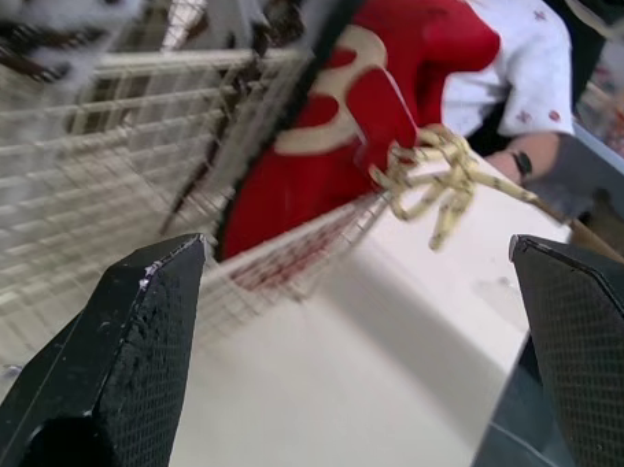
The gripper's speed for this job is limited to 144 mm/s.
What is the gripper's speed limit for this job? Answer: The gripper's speed limit is 144 mm/s.
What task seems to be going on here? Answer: The gripper seems to be reaching toward items by a wire basket on a table, perhaps to pick one up, though the exact goal isn't clear.
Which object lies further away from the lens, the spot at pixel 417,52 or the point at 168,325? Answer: The spot at pixel 417,52 is deeper.
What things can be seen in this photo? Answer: There is a white wire basket, a red item with a cream pattern, a pale yellow knotted rope, a white tabletop, black gripper jaws and part of a person wearing a dark wristband or watch.
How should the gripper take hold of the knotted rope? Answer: Close the jaws gently around the knot and keep clear of the wire mesh so nothing snags.
